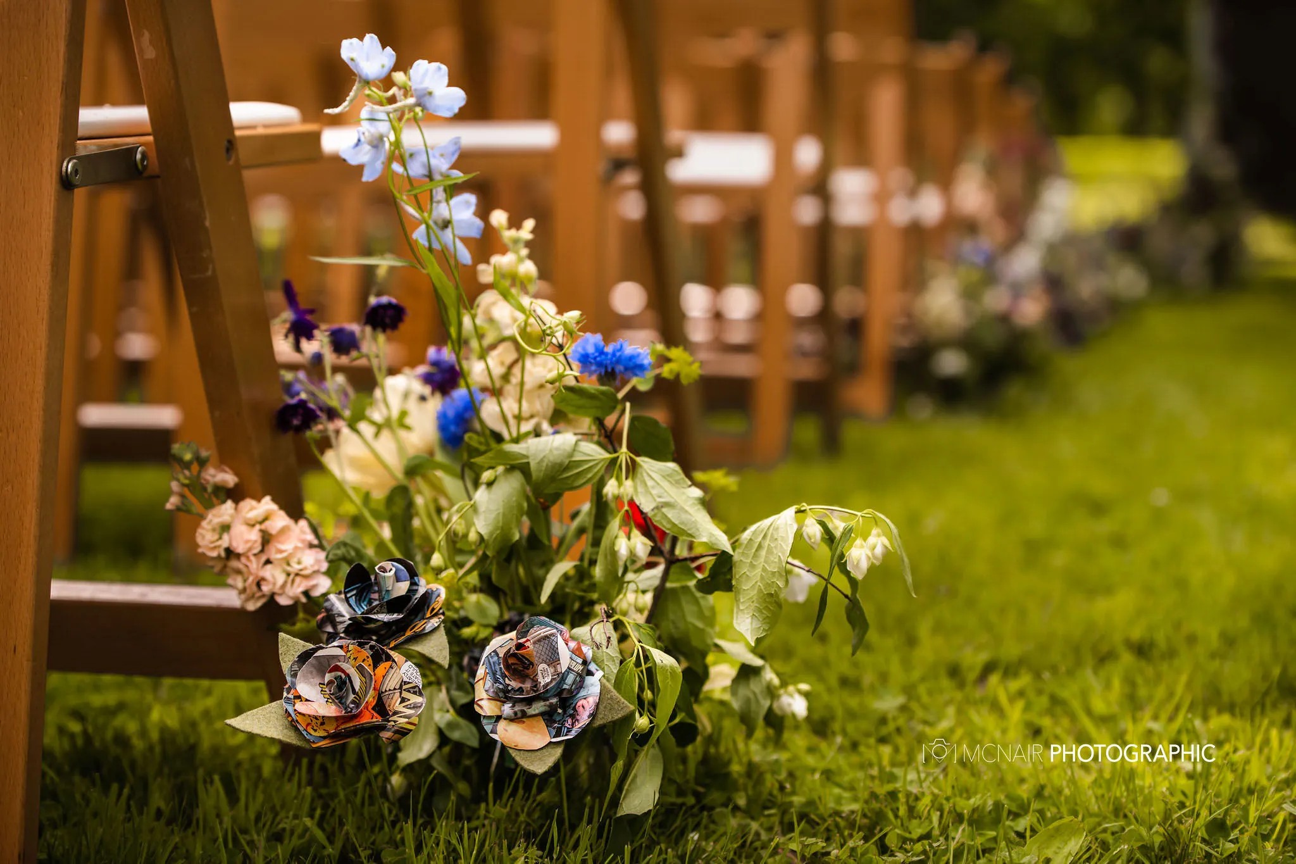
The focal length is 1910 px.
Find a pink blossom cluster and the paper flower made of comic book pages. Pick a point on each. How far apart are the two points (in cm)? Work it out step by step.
Pink blossom cluster: pixel (263, 552), depth ≈ 110.9 cm
Paper flower made of comic book pages: pixel (353, 693), depth ≈ 101.2 cm
Gap across the image ≈ 9.6 cm
Depth gap = 110.9 - 101.2 = 9.7 cm
Total distance = sqrt(gap across the image^2 + depth gap^2) = sqrt(9.6^2 + 9.7^2) = 13.6 cm
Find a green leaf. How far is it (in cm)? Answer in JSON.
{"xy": [762, 573], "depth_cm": 104.1}
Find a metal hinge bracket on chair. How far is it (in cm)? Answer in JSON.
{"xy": [105, 166], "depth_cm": 104.3}
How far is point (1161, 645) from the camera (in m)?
1.42
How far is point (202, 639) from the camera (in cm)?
115.2
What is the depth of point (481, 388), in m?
1.17
